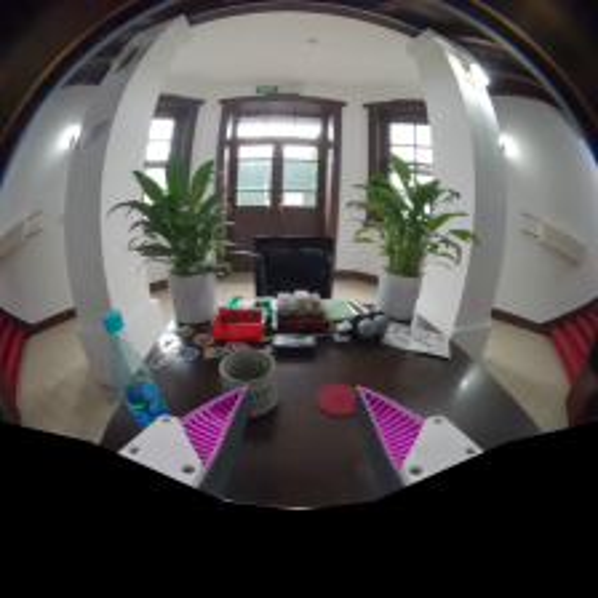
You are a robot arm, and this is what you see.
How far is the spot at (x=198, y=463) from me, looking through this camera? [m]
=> 0.063 m.
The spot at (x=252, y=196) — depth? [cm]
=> 353.3 cm.
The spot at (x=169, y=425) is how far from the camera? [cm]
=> 8.2 cm.
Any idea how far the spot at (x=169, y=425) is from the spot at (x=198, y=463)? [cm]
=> 3.0 cm.
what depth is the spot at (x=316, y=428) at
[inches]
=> 13.9 in.
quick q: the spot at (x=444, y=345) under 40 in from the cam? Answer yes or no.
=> Yes.
